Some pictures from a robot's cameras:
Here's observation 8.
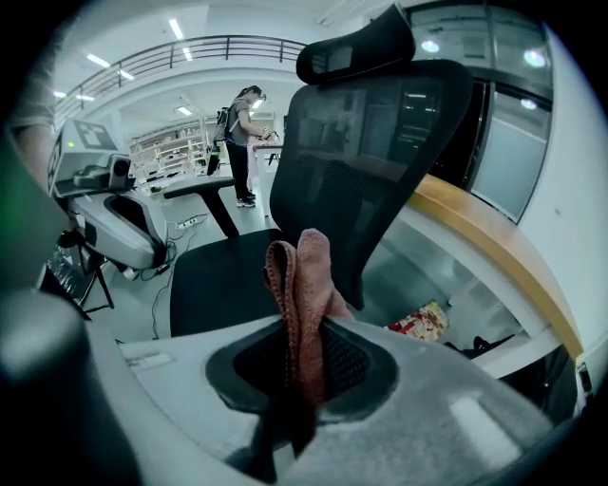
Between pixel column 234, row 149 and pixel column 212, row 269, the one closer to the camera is pixel column 212, row 269.
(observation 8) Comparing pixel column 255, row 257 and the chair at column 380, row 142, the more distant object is pixel column 255, row 257.
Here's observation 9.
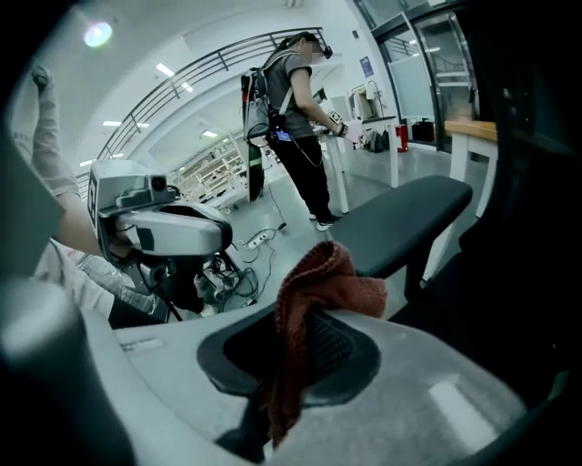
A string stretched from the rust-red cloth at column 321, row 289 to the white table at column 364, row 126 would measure 126.3 cm.
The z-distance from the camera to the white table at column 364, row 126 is 82.5 cm.
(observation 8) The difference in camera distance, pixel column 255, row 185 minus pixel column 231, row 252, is 203.3 cm.
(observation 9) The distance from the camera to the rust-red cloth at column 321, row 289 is 8.7 cm.
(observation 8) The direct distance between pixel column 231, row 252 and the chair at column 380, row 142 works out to 53.5 cm.
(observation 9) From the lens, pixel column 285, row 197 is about 217.4 cm away.
